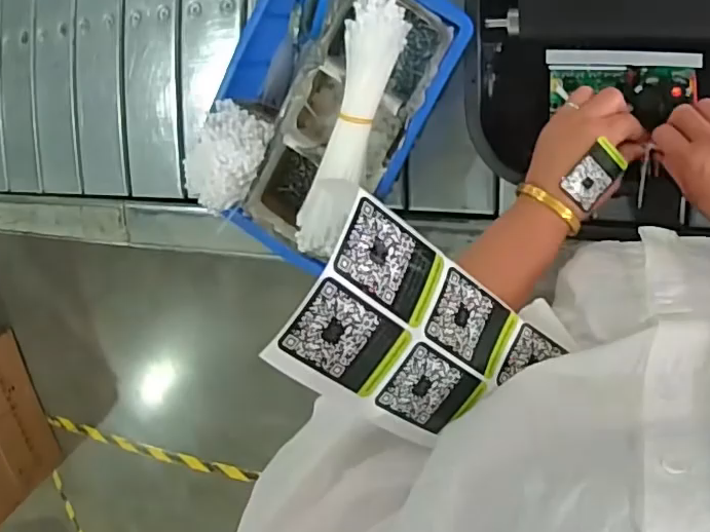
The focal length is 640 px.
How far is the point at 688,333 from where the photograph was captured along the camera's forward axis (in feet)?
0.953

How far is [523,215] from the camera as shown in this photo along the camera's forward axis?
0.481 m

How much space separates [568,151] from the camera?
0.464 m

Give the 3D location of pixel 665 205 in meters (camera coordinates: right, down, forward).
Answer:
(0.309, -0.061, 0.579)

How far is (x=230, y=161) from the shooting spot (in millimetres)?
621

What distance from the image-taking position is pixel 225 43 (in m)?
0.721

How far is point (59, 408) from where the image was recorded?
2260mm

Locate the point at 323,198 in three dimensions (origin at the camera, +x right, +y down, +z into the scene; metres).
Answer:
(-0.031, -0.062, 0.597)

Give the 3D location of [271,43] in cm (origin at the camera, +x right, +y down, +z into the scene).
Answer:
(-9.9, -22.3, 63.4)

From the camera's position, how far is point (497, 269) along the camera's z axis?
45.9 centimetres

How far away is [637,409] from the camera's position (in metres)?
0.278

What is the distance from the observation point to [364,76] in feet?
1.796
